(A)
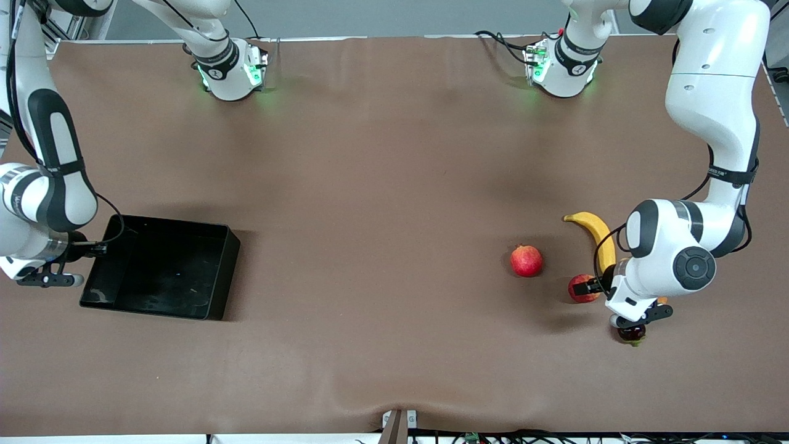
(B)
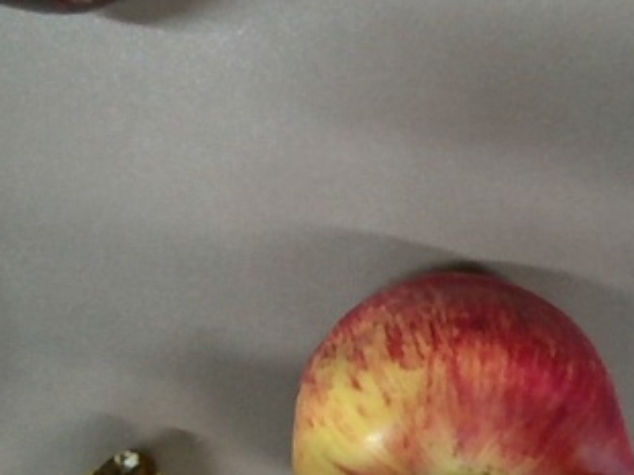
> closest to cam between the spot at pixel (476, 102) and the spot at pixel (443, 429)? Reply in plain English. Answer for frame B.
The spot at pixel (443, 429) is the nearer one.
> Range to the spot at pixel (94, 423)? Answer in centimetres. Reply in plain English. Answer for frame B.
22.4 centimetres, roughly.
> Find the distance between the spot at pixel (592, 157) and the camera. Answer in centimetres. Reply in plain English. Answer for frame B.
It's about 18.2 centimetres away.
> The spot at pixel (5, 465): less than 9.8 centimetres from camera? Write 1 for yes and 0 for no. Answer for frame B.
0
